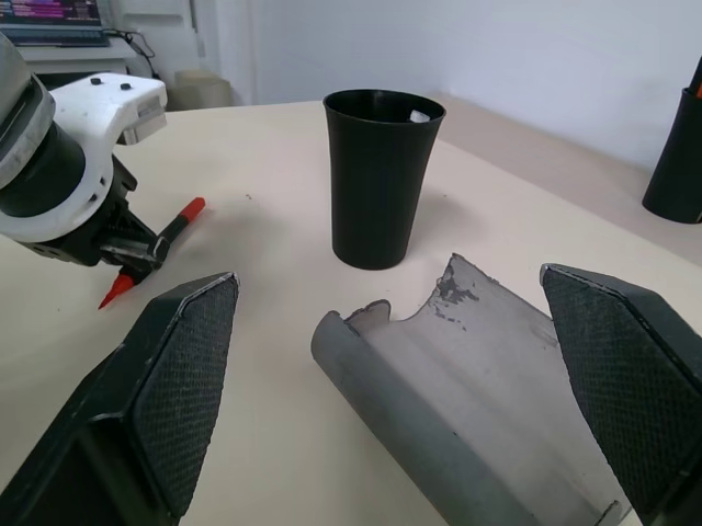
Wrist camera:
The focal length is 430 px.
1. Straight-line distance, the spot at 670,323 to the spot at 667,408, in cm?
Approximately 1.3 centimeters.
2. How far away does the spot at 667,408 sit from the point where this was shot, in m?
About 0.062 meters.
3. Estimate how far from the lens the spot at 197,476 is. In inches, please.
Looks like 2.9 inches.
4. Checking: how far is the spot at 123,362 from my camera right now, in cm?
Close to 6.1 centimeters.
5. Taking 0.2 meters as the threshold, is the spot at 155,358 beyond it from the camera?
No
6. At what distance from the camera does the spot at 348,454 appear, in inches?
About 7.9 inches.
